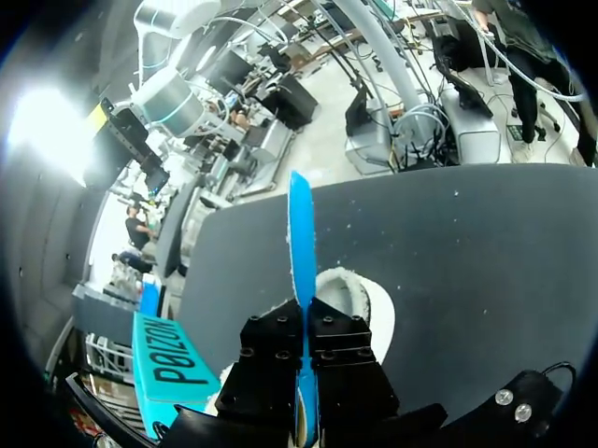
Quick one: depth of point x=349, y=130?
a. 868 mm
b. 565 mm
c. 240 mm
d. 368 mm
a.
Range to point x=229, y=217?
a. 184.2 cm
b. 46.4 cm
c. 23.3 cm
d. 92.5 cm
b.
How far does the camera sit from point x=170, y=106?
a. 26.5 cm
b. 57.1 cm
a.
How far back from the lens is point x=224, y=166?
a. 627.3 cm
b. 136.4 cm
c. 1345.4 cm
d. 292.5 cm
d.
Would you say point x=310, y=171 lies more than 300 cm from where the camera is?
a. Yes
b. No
b.
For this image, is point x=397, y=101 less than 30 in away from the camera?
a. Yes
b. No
b.
